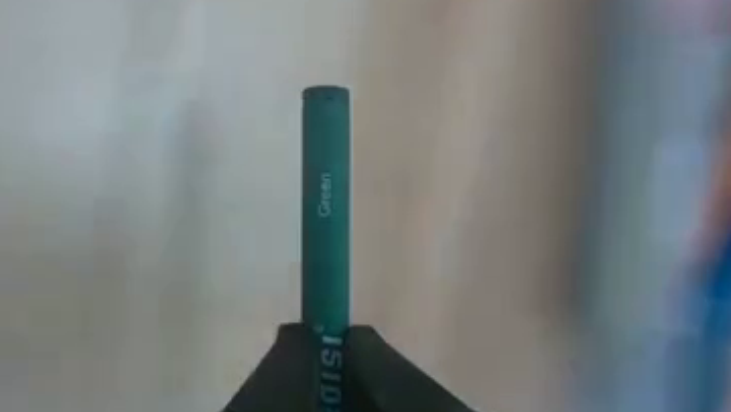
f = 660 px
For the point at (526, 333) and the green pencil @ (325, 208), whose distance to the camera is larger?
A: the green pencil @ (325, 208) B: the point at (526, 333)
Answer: B
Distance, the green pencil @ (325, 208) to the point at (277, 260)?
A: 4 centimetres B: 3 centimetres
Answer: A
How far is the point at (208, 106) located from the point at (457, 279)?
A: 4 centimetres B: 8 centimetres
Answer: B
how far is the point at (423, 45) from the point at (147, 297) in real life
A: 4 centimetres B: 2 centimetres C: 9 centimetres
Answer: C
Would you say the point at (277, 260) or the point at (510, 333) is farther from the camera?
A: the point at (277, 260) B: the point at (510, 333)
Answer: B
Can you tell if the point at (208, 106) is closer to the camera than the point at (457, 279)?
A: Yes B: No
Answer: A
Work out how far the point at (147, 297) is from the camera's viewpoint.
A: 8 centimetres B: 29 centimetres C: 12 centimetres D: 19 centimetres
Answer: C
